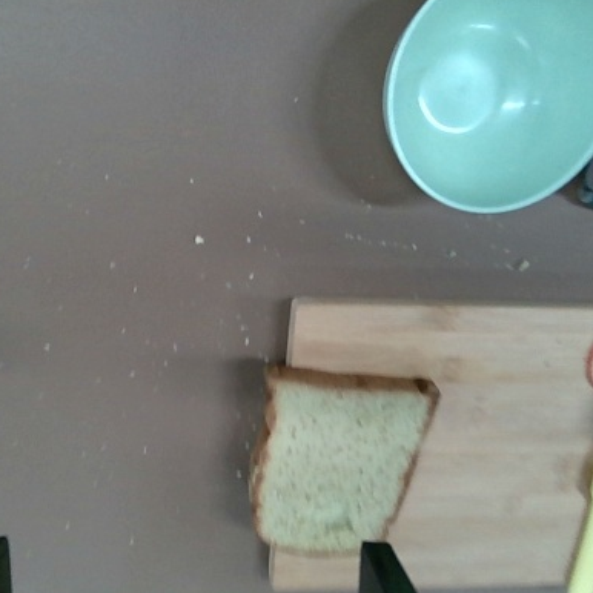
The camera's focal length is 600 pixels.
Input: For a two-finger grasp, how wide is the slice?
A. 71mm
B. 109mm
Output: B. 109mm
